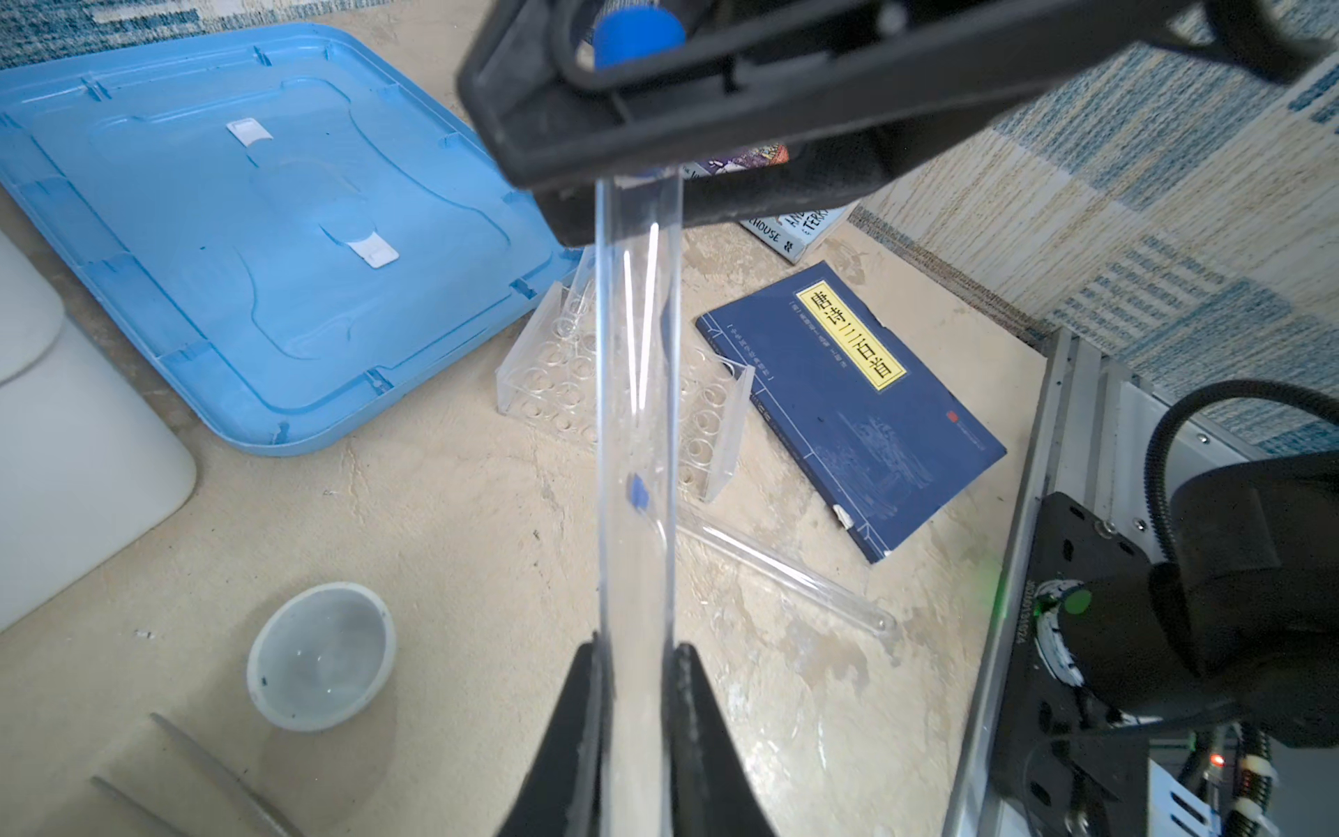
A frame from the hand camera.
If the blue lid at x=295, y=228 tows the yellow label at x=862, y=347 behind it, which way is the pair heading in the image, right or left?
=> left
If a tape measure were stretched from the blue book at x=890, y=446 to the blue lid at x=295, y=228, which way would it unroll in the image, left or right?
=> left
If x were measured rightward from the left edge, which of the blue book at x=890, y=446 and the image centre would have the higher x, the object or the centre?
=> the object
